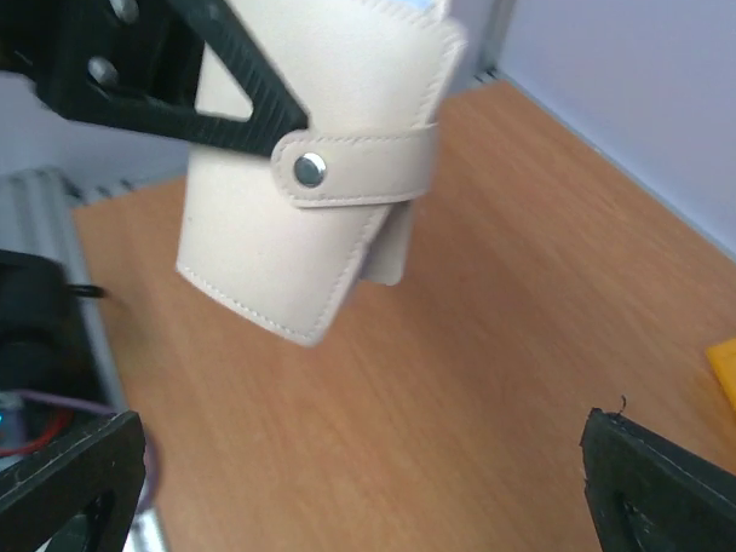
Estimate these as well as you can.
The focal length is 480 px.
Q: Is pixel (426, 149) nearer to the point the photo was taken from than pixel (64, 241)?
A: yes
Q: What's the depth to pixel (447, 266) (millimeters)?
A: 561
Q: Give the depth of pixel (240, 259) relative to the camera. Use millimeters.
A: 149
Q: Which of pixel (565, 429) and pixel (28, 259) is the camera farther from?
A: pixel (565, 429)
